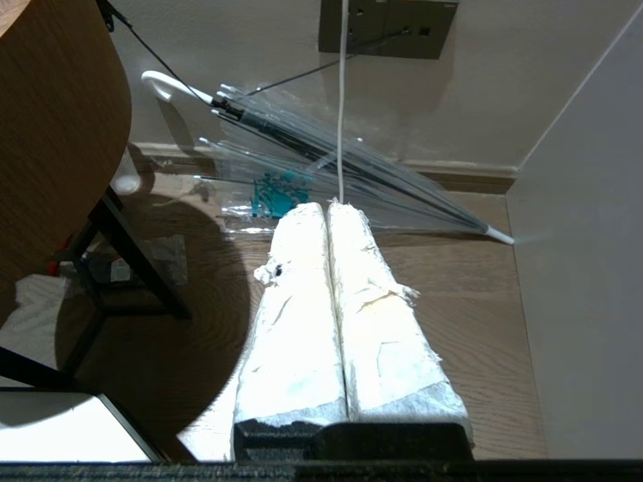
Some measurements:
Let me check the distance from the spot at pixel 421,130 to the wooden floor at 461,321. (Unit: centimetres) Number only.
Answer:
33.4
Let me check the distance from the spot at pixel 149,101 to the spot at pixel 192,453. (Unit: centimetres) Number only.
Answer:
59.8
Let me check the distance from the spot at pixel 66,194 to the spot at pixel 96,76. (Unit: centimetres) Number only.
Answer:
9.4
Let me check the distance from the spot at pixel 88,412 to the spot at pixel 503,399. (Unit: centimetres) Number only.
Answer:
59.8
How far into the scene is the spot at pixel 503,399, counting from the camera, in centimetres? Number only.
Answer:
69.9
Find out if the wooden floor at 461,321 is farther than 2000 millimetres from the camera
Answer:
Nope
